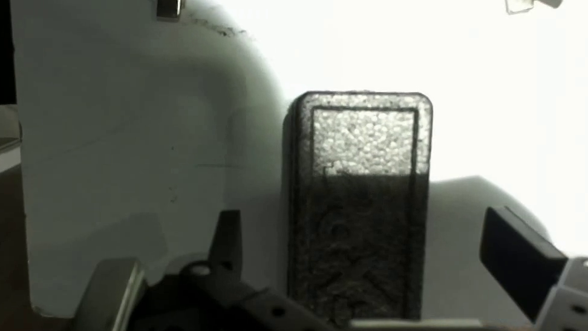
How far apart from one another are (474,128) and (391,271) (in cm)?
7.2

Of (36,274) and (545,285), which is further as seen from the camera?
(36,274)

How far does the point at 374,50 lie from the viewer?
0.191m

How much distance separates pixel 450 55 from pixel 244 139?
0.314 ft

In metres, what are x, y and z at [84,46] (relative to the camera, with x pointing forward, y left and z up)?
(0.201, 0.095, 0.054)

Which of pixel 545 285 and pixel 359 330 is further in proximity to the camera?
pixel 545 285

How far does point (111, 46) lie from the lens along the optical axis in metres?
0.200

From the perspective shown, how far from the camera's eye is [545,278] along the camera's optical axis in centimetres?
12.5

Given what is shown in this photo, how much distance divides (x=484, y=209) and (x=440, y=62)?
68mm

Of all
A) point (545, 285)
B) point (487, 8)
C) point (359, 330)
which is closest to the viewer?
point (359, 330)

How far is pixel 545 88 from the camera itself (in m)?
0.189

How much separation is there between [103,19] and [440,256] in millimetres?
186

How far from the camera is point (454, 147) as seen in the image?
0.645 ft

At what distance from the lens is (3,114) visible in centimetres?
128.4

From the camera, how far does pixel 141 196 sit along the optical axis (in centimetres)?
21.0

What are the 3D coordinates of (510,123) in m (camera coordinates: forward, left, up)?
(0.193, -0.093, 0.018)

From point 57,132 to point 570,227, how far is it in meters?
0.236

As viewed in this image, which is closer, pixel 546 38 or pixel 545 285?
pixel 545 285

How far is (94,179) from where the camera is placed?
210 mm

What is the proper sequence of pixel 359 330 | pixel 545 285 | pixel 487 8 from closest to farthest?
1. pixel 359 330
2. pixel 545 285
3. pixel 487 8

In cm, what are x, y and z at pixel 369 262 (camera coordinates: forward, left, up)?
(19.6, -3.4, -4.3)

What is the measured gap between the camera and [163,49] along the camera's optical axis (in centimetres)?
19.8
